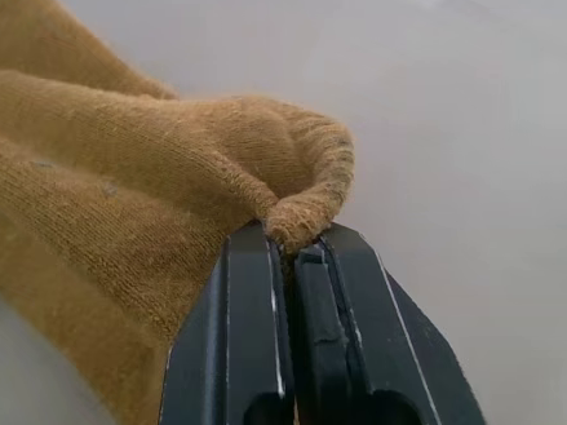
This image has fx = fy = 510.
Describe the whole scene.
A dark gripper reaches in from the bottom of the view and pinches a fold of soft brown cloth. The cloth extends off to the left, and the background is a plain, pale grey surface.
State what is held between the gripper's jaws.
A fold of cloth is pinched between the gripper's jaws.
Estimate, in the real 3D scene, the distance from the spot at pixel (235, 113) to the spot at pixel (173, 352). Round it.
6cm
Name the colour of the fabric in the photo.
The fabric is a golden brown.
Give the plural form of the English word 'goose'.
The plural of 'goose' is 'geese'.
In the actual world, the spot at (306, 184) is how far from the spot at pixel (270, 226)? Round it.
2cm
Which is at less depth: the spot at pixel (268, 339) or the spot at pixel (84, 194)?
The spot at pixel (268, 339)
